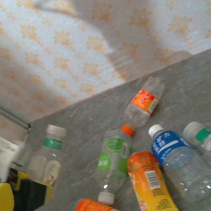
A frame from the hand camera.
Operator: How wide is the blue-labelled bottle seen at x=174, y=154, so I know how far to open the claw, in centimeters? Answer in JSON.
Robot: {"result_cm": 6.5}
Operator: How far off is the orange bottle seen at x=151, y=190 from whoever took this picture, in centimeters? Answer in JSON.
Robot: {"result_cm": 34.3}
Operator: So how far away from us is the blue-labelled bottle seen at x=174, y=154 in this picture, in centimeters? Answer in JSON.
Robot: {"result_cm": 35.0}
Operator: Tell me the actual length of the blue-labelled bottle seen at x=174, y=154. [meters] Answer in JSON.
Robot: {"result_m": 0.161}
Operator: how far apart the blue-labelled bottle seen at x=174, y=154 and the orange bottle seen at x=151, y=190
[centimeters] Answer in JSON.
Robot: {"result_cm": 7.4}
